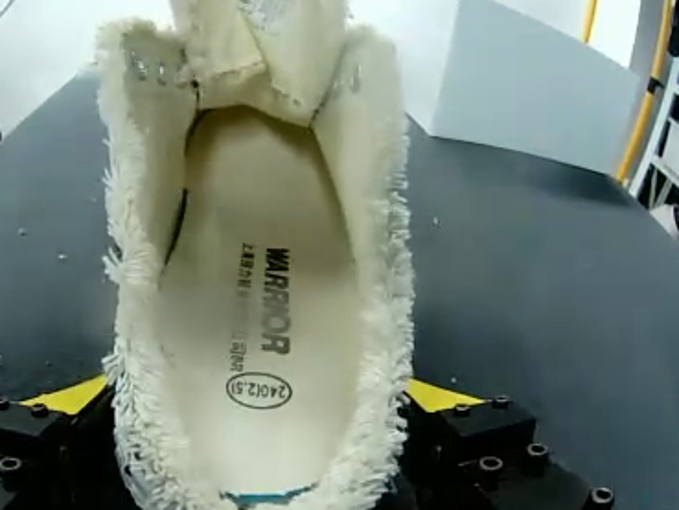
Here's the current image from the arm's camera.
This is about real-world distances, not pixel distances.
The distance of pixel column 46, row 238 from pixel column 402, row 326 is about 167 mm.
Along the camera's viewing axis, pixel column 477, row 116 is 342 mm out.
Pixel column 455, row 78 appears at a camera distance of 313 mm.
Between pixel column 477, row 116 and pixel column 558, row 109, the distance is 108 mm.
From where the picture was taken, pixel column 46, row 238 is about 149 mm away.
